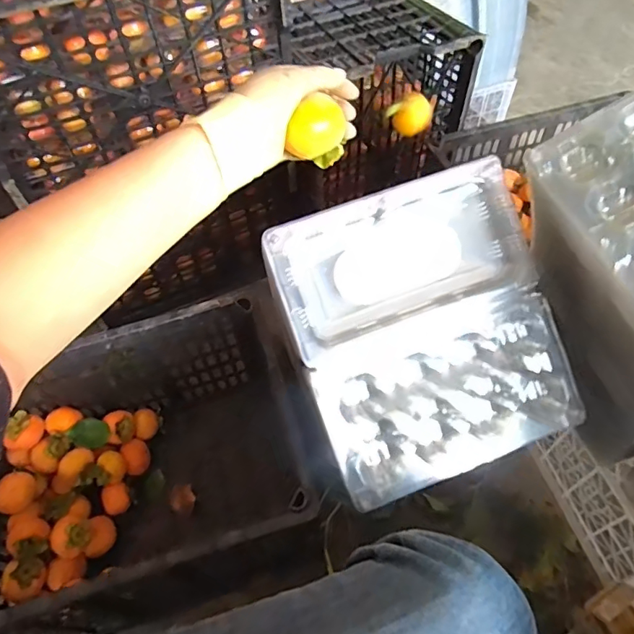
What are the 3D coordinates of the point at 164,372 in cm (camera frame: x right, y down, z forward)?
(-27.3, 9.8, 86.6)

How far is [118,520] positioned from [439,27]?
1.084 meters

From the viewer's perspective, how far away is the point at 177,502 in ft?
2.884

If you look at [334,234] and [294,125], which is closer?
[294,125]

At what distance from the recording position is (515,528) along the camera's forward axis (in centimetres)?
86.0

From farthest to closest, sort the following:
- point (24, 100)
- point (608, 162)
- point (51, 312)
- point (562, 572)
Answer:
point (562, 572) > point (24, 100) > point (608, 162) > point (51, 312)

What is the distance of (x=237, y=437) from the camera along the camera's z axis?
936 millimetres

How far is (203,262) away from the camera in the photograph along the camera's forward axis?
1123 mm

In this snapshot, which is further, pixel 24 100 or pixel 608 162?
pixel 24 100

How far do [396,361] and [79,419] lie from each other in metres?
0.646

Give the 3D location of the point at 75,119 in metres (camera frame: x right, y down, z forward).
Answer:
(-0.379, -0.310, 0.724)

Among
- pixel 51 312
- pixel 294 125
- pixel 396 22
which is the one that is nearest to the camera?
pixel 51 312

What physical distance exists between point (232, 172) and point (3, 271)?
6.27 inches

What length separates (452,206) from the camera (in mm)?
508

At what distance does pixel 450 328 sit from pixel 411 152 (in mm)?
639

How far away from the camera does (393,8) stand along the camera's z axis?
0.940 m

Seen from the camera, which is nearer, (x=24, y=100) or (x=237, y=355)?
(x=24, y=100)

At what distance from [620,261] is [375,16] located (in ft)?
2.493

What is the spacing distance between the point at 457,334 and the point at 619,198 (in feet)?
0.635

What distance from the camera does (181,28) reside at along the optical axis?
0.689 m

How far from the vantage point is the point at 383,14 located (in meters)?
0.939

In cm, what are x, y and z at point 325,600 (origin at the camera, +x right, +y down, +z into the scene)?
(0.6, 21.7, 39.4)

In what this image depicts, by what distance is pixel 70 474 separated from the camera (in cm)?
84.3
